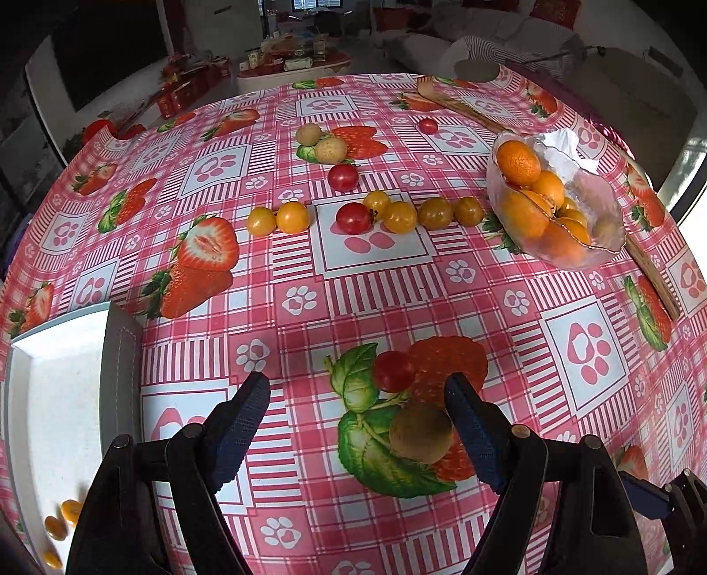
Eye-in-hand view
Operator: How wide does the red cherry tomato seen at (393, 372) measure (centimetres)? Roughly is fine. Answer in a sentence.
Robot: The span of the red cherry tomato seen at (393, 372) from edge to edge is 2 cm.
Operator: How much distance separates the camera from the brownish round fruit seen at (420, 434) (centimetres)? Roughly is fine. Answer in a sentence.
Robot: Measured from the camera, the brownish round fruit seen at (420, 434) is 10 cm away.
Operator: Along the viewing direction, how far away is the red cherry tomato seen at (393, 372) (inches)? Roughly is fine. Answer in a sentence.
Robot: The depth of the red cherry tomato seen at (393, 372) is 5 in.
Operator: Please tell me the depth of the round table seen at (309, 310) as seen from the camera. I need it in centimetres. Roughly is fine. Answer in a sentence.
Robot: From the viewpoint of this photo, the round table seen at (309, 310) is 15 cm away.
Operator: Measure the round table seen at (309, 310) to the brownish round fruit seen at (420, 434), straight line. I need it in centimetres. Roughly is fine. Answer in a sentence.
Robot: The vector from the round table seen at (309, 310) to the brownish round fruit seen at (420, 434) has a length of 9 cm.
